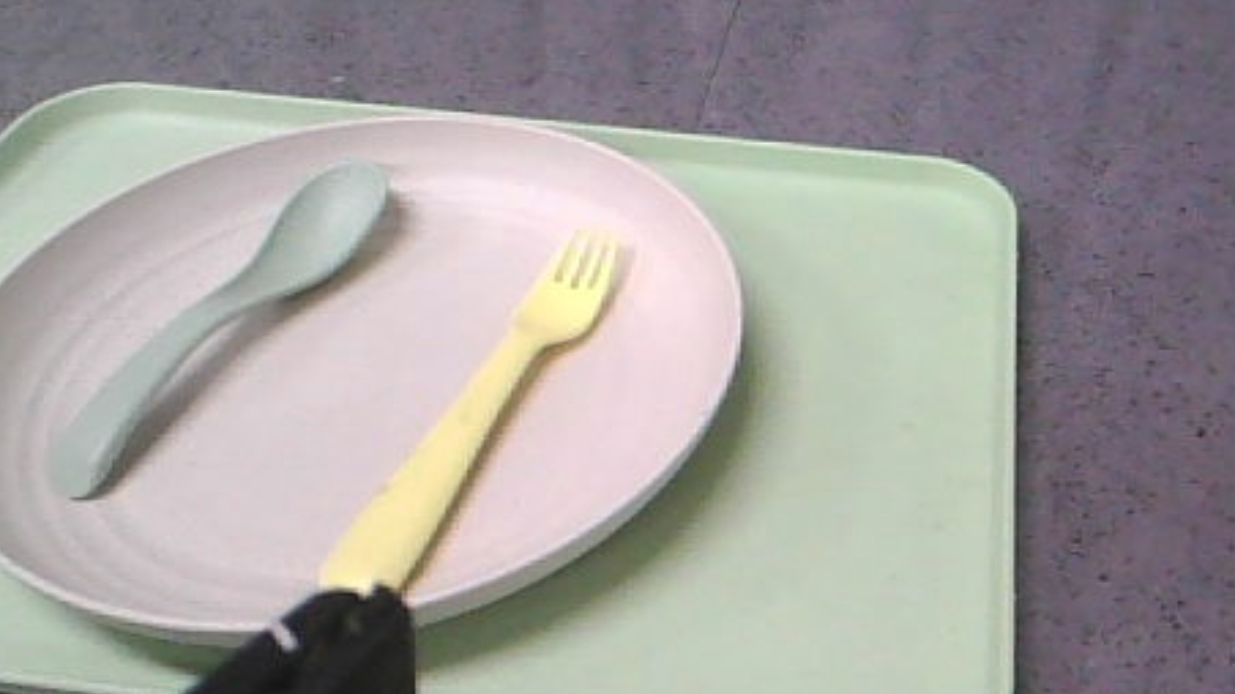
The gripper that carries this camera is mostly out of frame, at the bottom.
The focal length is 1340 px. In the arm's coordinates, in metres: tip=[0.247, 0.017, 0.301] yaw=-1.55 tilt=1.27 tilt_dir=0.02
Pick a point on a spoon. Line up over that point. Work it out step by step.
Spoon: pixel (326, 217)
Going straight down, the gripper lands: below the image
Offset right in the image: about -0.168 m
Offset up in the image: about 0.310 m
Image right, in the arm's axes = (cos(yaw), sin(yaw)) = (cos(-1.55), sin(-1.55)) = (0.021, -1.000)
Image up, in the arm's axes = (-sin(yaw), cos(yaw)) = (1.000, 0.021)
Move = offset right * image right + offset up * image up = -0.168 * (0.021, -1.000) + 0.310 * (1.000, 0.021) = (0.306, 0.175) m
New position = tip + move = (0.247, 0.017) + (0.306, 0.175) = (0.553, 0.192) m
Distance to move = sqrt(0.306^2 + 0.175^2) = 0.353 m
Lined up before moving (within 0.02 m)? 0.353 >= 0.02, so no
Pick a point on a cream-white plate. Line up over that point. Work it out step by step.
Cream-white plate: pixel (301, 405)
Going straight down, the gripper lands: below the image
Offset right in the image: about -0.158 m
Offset up in the image: about 0.234 m
Image right, in the arm's axes = (cos(yaw), sin(yaw)) = (cos(-1.55), sin(-1.55)) = (0.021, -1.000)
Image up, in the arm's axes = (-sin(yaw), cos(yaw)) = (1.000, 0.021)
Move = offset right * image right + offset up * image up = -0.158 * (0.021, -1.000) + 0.234 * (1.000, 0.021) = (0.231, 0.163) m
New position = tip + move = (0.247, 0.017) + (0.231, 0.163) = (0.478, 0.180) m
Distance to move = sqrt(0.231^2 + 0.163^2) = 0.283 m
Lined up before moving (within 0.02 m)? 0.283 >= 0.02, so no
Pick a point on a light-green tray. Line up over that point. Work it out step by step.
Light-green tray: pixel (793, 627)
Going straight down, the gripper lands: below the image
Offset right in the image: about -0.008 m
Offset up in the image: about 0.155 m
Image right, in the arm's axes = (cos(yaw), sin(yaw)) = (cos(-1.55), sin(-1.55)) = (0.021, -1.000)
Image up, in the arm's axes = (-sin(yaw), cos(yaw)) = (1.000, 0.021)
Move = offset right * image right + offset up * image up = -0.008 * (0.021, -1.000) + 0.155 * (1.000, 0.021) = (0.155, 0.011) m
New position = tip + move = (0.247, 0.017) + (0.155, 0.011) = (0.402, 0.028) m
Distance to move = sqrt(0.155^2 + 0.011^2) = 0.155 m
Lined up before moving (within 0.02 m)? 0.155 >= 0.02, so no
